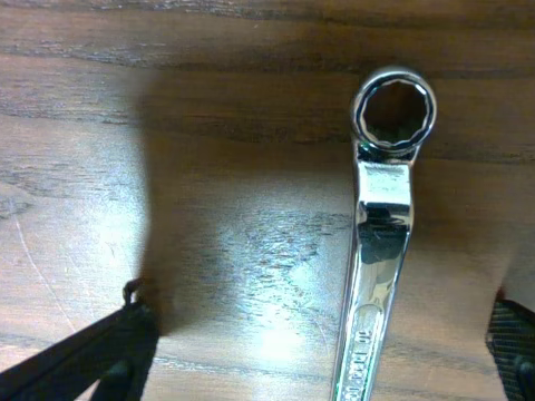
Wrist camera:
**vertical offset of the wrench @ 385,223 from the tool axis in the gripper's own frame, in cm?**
3.8 cm up

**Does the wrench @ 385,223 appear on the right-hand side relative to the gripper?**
yes

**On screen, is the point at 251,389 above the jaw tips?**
no

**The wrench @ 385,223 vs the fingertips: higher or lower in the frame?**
higher

